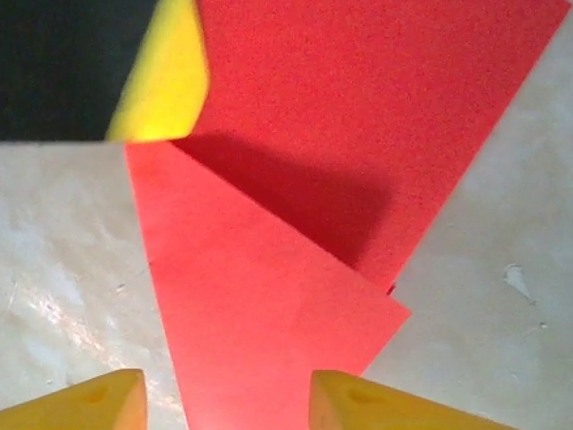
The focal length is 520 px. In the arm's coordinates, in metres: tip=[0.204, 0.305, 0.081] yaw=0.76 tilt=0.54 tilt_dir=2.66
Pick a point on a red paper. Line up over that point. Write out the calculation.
Red paper: pixel (260, 307)
Going straight down, the gripper lands at: (267, 329)
Gap right in the image ≈ -0.002 m
Gap up in the image ≈ 0.006 m
Image right, in the arm's axes = (cos(yaw), sin(yaw)) = (cos(0.76), sin(0.76)) = (0.725, 0.689)
Image up, in the arm's axes = (-sin(yaw), cos(yaw)) = (-0.689, 0.725)
Move = gap right × image right + gap up × image up = -0.002 × (0.725, 0.689) + 0.006 × (-0.689, 0.725) = (-0.006, 0.003) m
Goal = tip + move = (0.204, 0.305) + (-0.006, 0.003) = (0.198, 0.308) m
Length of the move = √((-0.006)² + 0.003²) = 0.007 m
Lined up before moving (within 0.02 m)? 0.007 < 0.02, so yes
